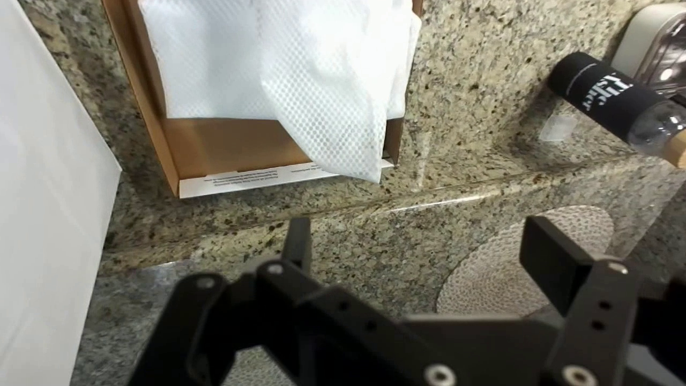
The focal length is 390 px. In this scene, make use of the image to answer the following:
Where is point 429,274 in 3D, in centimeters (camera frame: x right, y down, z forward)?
(15.5, 15.0, 72.7)

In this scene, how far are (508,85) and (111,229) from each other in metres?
0.64

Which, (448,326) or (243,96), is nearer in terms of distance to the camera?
(448,326)

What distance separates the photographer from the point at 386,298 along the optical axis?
28.97 inches

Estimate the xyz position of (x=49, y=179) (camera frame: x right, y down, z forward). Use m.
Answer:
(-0.271, -0.013, 0.361)

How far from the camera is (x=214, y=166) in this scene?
1.853 ft

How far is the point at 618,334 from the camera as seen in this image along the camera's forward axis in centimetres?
8.2

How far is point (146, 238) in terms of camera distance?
0.53 m

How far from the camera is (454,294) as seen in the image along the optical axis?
0.78m

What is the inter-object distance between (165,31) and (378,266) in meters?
0.46

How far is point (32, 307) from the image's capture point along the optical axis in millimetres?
300

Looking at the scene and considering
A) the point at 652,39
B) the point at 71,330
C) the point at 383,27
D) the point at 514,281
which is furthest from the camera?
the point at 514,281

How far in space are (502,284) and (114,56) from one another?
762mm

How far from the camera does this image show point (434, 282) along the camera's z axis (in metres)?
0.75

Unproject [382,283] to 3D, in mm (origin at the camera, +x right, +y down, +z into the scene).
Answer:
(65, 159, 698)

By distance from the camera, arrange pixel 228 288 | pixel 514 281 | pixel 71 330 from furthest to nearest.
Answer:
pixel 514 281 > pixel 71 330 > pixel 228 288

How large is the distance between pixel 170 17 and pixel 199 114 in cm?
12.9

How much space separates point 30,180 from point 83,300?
0.12m

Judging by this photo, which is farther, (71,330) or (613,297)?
(71,330)

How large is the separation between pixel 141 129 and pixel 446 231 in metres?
0.48

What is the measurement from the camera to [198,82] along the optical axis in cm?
44.7

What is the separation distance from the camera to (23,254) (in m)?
0.30

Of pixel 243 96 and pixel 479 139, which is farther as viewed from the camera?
pixel 479 139
